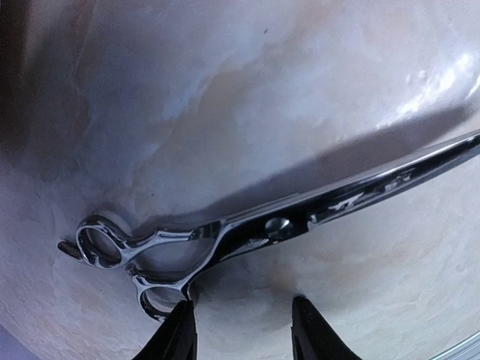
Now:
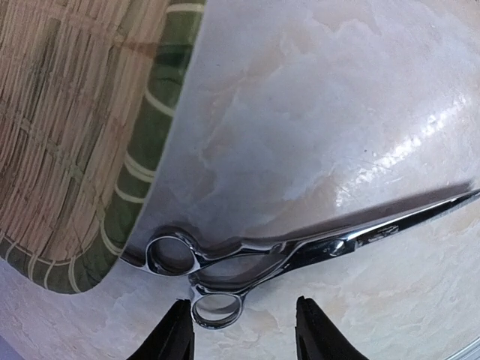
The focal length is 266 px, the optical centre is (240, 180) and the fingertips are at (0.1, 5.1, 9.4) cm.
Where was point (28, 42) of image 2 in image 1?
out of view
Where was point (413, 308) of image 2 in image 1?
[402, 281]
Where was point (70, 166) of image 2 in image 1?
out of view
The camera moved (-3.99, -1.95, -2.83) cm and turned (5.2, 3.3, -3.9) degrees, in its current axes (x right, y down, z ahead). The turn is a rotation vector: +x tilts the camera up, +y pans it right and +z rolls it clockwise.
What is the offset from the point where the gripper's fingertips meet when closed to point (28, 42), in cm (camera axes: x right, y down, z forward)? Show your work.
Match in image 1: out of view, so can't triangulate
Estimated depth ≈ 8.1 cm
Right of the camera ≈ -9.6 cm
Down from the camera ≈ -6.2 cm
From the fingertips = (right, down, depth) − fingertips = (-9.6, -6.2, 8.1) − (0.1, 5.1, 9.4) = (-9.7, -11.3, -1.3) cm
If I closed now, would that point be between the fingertips? no
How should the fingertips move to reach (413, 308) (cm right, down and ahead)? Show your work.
Match in image 1: (402, 281)
Lens distortion: too large to triangulate
Estimated depth ≈ 11.1 cm
Right of the camera ≈ 9.4 cm
Down from the camera ≈ 7.0 cm
From the fingertips = (right, down, depth) − fingertips = (9.4, 7.0, 11.1) − (0.1, 5.1, 9.4) = (9.3, 1.9, 1.7) cm
If I closed now, would that point be between the fingertips? no
